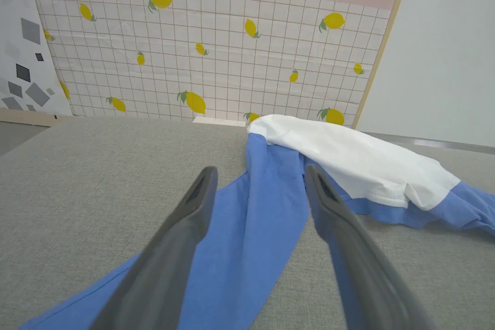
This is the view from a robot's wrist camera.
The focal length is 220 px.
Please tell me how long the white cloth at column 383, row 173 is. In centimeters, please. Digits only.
26.1
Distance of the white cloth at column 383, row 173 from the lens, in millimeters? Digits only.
264
